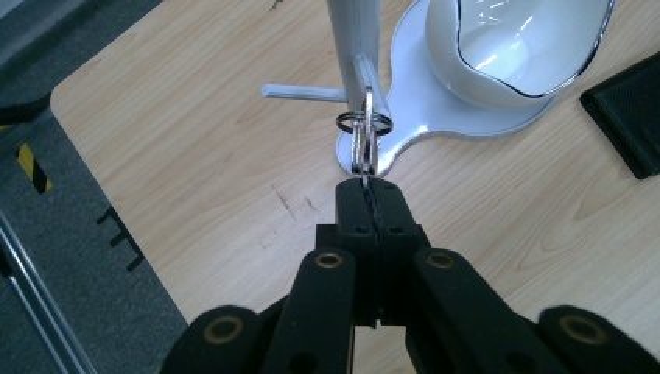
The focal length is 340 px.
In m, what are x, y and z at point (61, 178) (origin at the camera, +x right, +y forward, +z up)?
(-0.868, 1.081, 0.028)

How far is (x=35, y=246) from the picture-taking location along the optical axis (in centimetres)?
105.5

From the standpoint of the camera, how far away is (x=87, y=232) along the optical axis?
1040mm

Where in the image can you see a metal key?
[366,151]

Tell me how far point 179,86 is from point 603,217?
0.443 m

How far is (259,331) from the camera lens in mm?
57

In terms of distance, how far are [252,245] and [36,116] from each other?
119.3 centimetres

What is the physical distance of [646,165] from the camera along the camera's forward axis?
29.4 cm

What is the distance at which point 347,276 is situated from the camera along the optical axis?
0.223 feet

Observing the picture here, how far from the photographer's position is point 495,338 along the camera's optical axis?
0.052 meters

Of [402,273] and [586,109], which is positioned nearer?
[402,273]

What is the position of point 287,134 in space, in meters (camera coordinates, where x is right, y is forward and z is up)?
(-0.045, 0.350, 0.054)

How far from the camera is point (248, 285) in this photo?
0.329m

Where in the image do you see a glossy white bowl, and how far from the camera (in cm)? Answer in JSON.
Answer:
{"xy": [516, 47], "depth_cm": 32.2}

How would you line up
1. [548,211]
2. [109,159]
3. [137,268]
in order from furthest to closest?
[137,268] > [109,159] > [548,211]

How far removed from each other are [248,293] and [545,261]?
278mm

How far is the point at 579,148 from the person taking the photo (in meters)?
0.316

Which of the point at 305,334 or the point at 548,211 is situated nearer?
the point at 305,334

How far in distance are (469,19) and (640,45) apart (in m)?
0.169
